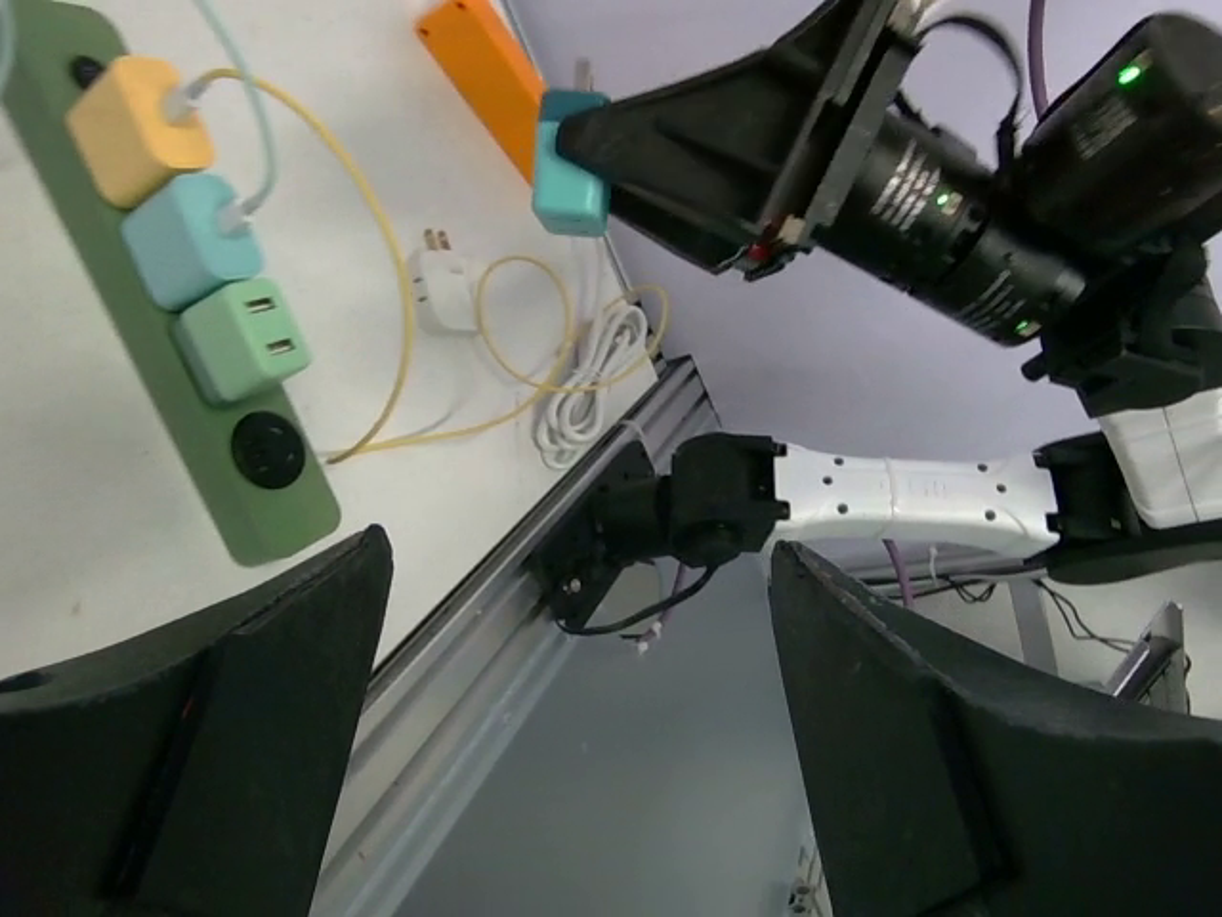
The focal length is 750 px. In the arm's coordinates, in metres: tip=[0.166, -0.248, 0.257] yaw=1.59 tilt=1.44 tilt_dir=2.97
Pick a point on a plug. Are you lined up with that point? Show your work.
Plug: at (239, 339)
Where the gripper would land, going straight down: (40, 668)
Offset right in the image ≈ 0.002 m
Offset up in the image ≈ 0.121 m
Image right, in the arm's axes = (cos(yaw), sin(yaw)) = (cos(1.59), sin(1.59)) = (-0.019, 1.000)
Image up, in the arm's axes = (-sin(yaw), cos(yaw)) = (-1.000, -0.019)
Move = offset right · image right + offset up · image up = 0.002 · (-0.019, 1.000) + 0.121 · (-1.000, -0.019) = (-0.121, 0.000) m
New position = tip + move = (0.166, -0.248) + (-0.121, 0.000) = (0.045, -0.248) m
Distance to move = √((-0.121)² + 0.000²) = 0.121 m
Lined up (within 0.02 m)? 0.121 ≥ 0.02, so no
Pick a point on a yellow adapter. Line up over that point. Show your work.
Yellow adapter: at (125, 134)
Where the gripper would land, going straight down: (40, 668)
Offset right in the image ≈ -0.057 m (measured in the arm's xy plane; from this camera angle, the point appears right of the landing spot)
Offset up in the image ≈ 0.182 m
Image right, in the arm's axes = (cos(yaw), sin(yaw)) = (cos(1.59), sin(1.59)) = (-0.019, 1.000)
Image up, in the arm's axes = (-sin(yaw), cos(yaw)) = (-1.000, -0.019)
Move = offset right · image right + offset up · image up = -0.057 · (-0.019, 1.000) + 0.182 · (-1.000, -0.019) = (-0.181, -0.060) m
New position = tip + move = (0.166, -0.248) + (-0.181, -0.060) = (-0.015, -0.308) m
Distance to move = √((-0.181)² + (-0.060)²) = 0.191 m
Lined up before the move (within 0.02 m)? 0.191 ≥ 0.02, so no
